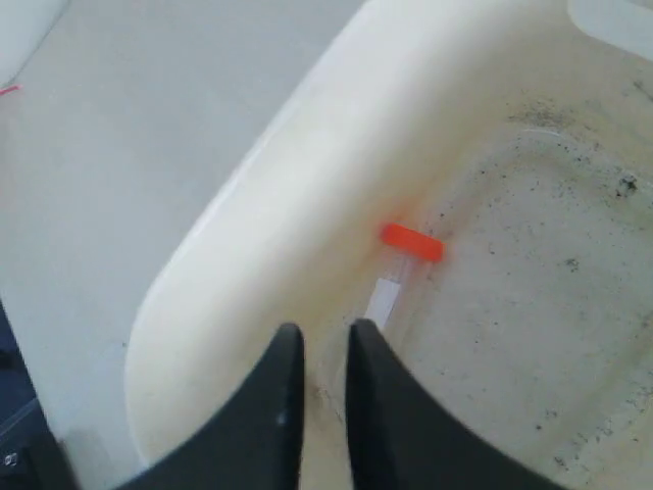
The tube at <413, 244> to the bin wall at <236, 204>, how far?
0.132m
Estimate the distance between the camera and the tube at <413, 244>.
0.306m
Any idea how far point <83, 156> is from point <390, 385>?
0.483m
